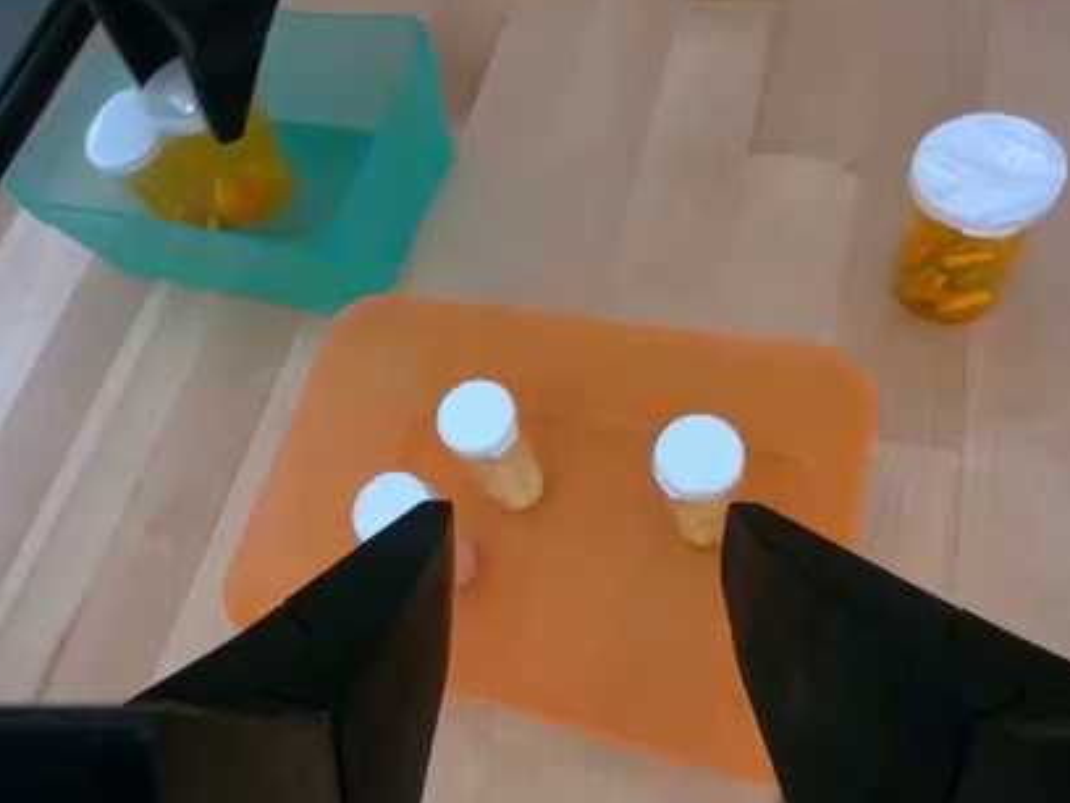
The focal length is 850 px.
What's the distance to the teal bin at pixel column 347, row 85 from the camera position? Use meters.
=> About 0.424 meters
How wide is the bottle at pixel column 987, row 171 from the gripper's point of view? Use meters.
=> About 0.041 meters
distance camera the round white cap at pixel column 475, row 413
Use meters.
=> About 0.282 meters
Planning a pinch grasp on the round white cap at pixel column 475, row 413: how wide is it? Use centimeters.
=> About 2.6 centimeters
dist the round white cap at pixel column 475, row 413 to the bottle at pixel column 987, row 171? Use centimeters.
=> About 18.5 centimeters
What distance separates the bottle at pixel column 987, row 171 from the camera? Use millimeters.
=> About 276 millimeters
